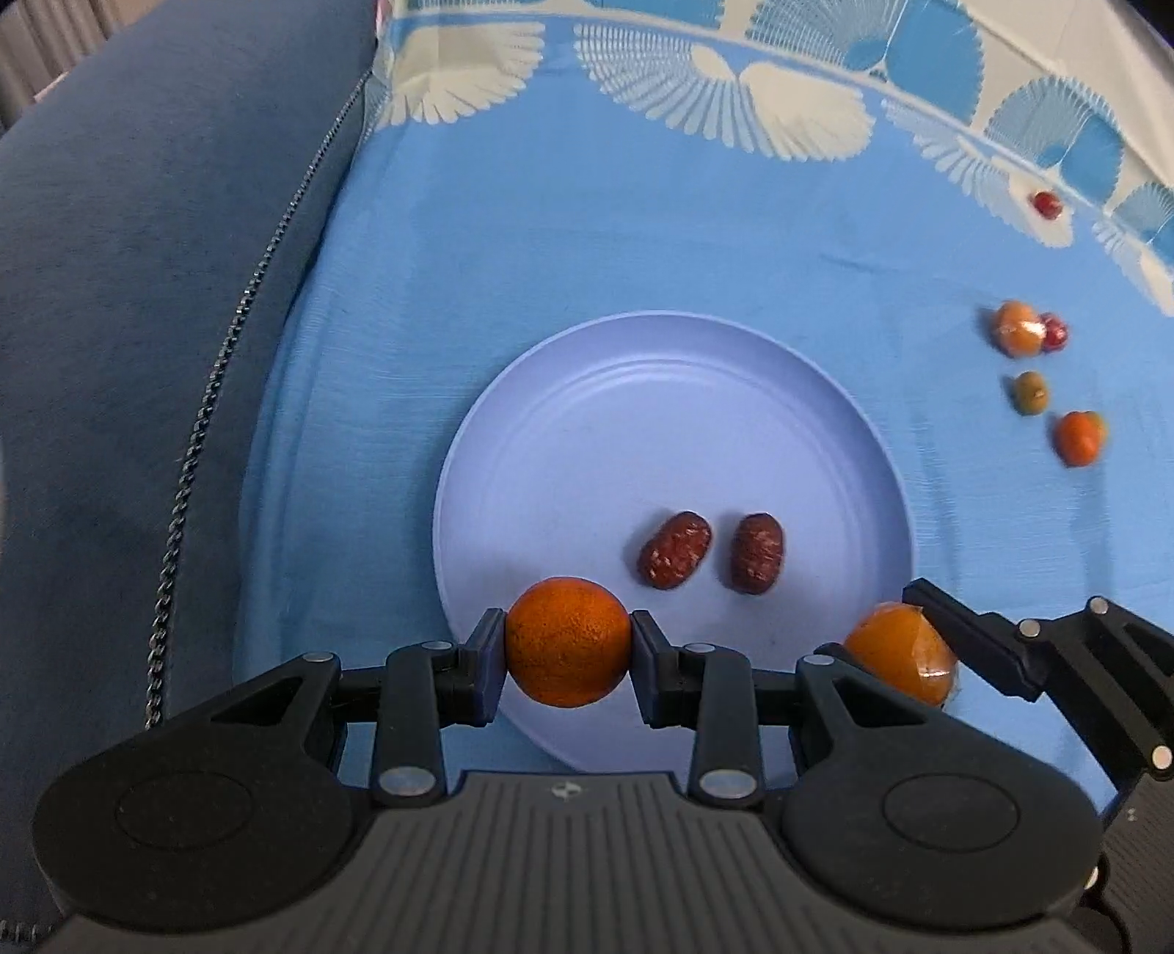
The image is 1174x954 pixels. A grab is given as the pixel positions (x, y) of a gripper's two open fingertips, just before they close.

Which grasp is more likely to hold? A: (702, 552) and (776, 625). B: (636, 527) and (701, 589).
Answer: B

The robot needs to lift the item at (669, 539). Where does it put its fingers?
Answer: [[634, 517], [712, 590]]

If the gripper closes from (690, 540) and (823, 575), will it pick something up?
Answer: No

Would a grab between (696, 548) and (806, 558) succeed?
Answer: No

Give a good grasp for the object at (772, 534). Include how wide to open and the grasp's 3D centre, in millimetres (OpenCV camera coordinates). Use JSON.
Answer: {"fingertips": [[750, 619], [753, 497]], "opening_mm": 52, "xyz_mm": [74, 28, 213]}

